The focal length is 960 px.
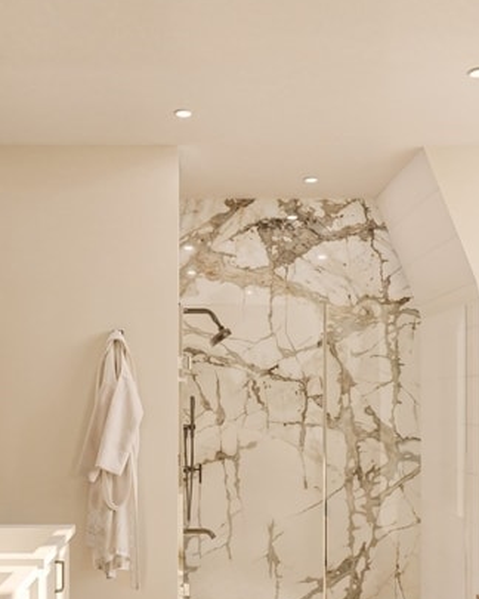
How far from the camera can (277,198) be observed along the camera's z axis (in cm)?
583

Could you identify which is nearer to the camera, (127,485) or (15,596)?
(15,596)

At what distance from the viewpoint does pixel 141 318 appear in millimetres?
4662

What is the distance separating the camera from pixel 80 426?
457 cm

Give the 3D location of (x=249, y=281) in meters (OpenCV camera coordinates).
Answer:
(0.05, -0.10, 5.73)

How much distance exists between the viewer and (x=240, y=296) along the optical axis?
5.70 m

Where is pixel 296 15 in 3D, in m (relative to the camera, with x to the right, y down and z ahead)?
(0.18, -0.92, 3.28)

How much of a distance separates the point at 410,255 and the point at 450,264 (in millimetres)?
541

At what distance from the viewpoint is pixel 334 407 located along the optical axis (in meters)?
5.68

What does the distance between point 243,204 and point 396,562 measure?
230 centimetres

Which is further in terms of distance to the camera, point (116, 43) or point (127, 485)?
point (127, 485)

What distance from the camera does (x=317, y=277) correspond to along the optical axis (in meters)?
5.80

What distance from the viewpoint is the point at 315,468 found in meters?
5.36

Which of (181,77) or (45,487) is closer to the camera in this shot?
(181,77)

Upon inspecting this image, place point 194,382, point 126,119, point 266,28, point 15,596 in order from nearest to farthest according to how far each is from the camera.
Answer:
point 15,596
point 266,28
point 126,119
point 194,382

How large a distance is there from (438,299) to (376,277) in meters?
0.49

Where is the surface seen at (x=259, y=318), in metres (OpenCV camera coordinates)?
(0.11, 0.11, 5.28)

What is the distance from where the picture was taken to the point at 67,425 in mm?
4573

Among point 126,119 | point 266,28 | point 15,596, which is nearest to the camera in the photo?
point 15,596

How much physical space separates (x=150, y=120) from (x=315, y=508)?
7.47 ft

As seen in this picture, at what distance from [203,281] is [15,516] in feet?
6.12

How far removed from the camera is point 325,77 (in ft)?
12.7

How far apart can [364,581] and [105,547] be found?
191cm
